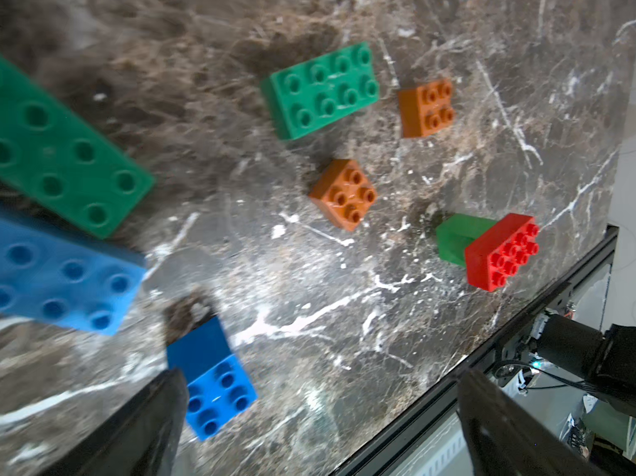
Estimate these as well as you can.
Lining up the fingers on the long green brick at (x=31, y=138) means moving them 102 mm left and 70 mm up.
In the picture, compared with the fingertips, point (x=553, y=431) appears lower.
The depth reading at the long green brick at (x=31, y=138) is 99 mm.
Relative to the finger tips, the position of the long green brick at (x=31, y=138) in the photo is higher.
